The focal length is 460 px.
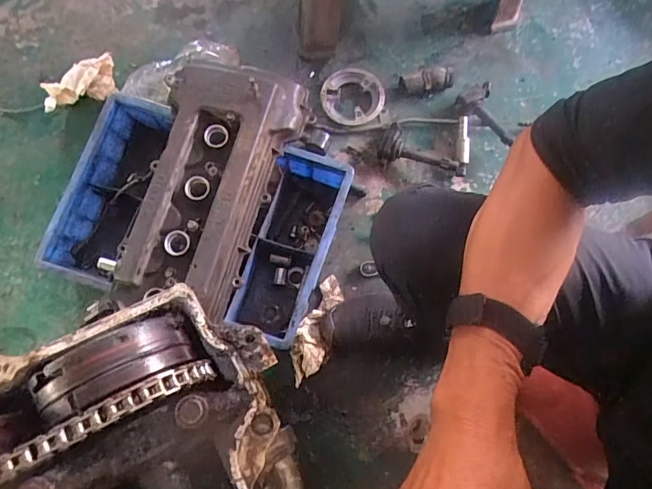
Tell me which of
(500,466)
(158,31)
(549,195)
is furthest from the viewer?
(158,31)

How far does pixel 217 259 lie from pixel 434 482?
0.45 metres

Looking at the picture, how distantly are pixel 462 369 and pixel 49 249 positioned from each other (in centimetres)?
66.3

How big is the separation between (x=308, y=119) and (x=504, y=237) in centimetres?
50.7

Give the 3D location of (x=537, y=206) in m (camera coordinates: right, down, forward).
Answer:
(0.152, -0.027, 0.326)

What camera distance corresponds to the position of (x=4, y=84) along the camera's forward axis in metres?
0.86

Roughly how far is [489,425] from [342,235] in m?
0.55

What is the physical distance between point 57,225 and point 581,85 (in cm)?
100.7

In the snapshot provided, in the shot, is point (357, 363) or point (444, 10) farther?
point (444, 10)

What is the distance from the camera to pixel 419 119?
867 millimetres

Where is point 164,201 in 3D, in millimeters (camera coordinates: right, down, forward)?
(-233, -63, 658)

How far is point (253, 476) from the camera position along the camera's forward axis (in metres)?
0.27

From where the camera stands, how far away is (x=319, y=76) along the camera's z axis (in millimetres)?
920

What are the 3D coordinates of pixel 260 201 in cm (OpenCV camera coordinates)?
(-10.2, -6.8, 71.5)

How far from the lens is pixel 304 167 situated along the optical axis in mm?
772

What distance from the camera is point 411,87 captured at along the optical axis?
889 mm

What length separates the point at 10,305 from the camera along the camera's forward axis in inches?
30.92

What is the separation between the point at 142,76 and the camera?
32.52 inches

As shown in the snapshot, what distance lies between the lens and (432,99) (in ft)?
2.92

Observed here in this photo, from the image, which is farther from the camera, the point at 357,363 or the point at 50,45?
the point at 50,45

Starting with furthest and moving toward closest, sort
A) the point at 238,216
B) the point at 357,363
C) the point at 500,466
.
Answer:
the point at 357,363
the point at 238,216
the point at 500,466

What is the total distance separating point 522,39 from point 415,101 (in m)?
0.27

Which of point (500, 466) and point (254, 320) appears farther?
point (254, 320)
